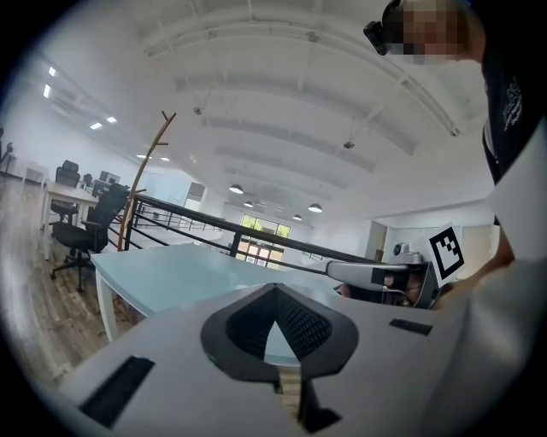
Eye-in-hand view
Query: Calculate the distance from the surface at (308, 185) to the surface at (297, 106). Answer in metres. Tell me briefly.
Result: It's about 3.21 m.
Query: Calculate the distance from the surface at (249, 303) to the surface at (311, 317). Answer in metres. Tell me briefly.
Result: It's about 0.04 m.
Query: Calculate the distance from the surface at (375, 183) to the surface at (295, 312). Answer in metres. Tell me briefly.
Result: It's about 4.98 m.
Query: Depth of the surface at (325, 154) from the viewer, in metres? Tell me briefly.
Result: Its depth is about 3.52 m.
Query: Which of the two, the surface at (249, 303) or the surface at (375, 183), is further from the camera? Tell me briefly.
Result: The surface at (375, 183), it's more distant.
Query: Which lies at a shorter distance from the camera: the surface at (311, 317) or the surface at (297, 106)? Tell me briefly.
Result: Going with the surface at (311, 317).
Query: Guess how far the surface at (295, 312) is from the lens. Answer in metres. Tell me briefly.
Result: About 0.07 m.
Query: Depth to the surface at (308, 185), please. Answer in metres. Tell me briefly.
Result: Around 5.15 m.
